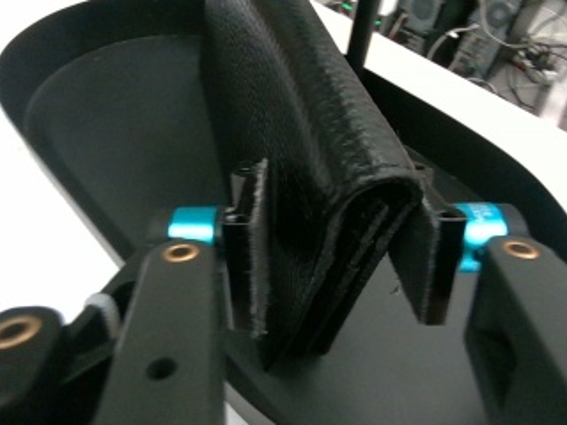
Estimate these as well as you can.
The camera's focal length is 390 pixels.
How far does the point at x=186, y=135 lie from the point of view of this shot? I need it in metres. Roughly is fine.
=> about 0.21 m
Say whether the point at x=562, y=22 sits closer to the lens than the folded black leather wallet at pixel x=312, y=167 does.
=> no
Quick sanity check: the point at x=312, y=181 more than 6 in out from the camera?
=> no
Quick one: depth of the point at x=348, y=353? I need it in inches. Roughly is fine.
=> about 5 in
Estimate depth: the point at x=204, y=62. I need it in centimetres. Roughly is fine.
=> about 22 cm
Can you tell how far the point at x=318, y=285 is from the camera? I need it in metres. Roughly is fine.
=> about 0.09 m
